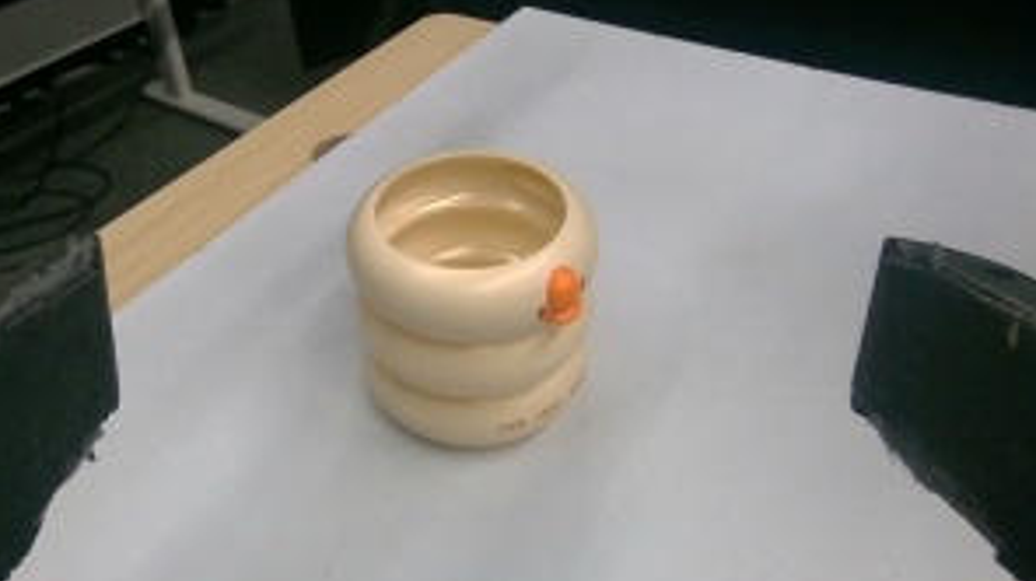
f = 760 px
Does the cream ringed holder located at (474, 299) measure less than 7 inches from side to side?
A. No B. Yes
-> B. Yes
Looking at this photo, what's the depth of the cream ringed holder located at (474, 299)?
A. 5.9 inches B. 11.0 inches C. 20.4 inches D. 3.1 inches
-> B. 11.0 inches
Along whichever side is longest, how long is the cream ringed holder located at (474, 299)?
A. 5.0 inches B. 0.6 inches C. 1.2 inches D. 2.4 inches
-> A. 5.0 inches
